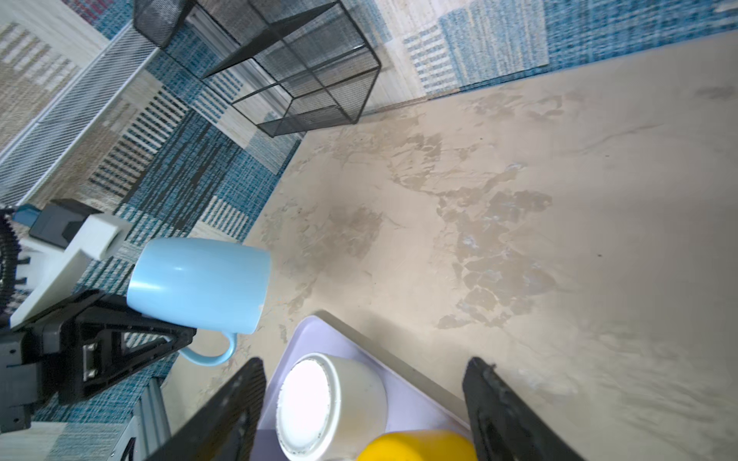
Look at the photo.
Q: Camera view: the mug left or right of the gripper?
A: Left
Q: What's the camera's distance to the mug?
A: About 0.227 metres
